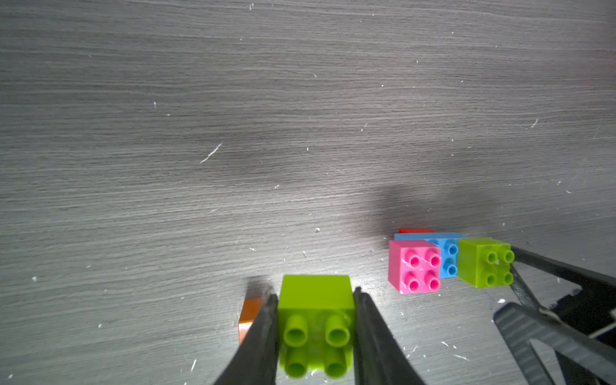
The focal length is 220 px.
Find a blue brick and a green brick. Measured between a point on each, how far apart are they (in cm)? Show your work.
Blue brick: pixel (446, 239), depth ≈ 17.4 cm
Green brick: pixel (315, 303), depth ≈ 8.0 cm
Offset in the image plane ≈ 10.6 cm
Depth offset = 17.4 - 8.0 = 9.4 cm
Distance = √(offset in the image plane² + depth offset²) = √(10.6² + 9.4²) = 14.2 cm
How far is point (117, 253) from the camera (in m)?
0.17
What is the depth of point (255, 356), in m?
0.06
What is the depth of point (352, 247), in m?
0.21
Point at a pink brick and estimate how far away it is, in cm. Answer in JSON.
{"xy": [414, 255], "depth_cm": 15.0}
